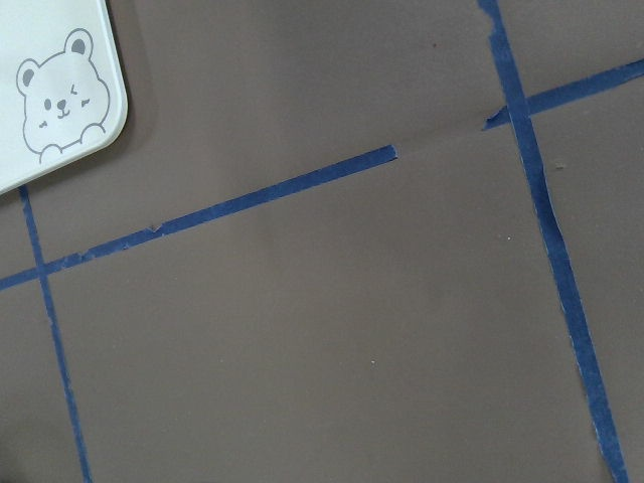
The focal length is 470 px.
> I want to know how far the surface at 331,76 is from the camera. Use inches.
Estimated at 11.7 in.
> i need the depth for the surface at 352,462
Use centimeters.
Roughly 30.3 cm.
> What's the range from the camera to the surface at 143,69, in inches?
Its depth is about 13.9 in.
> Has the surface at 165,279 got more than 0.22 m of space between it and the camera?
yes
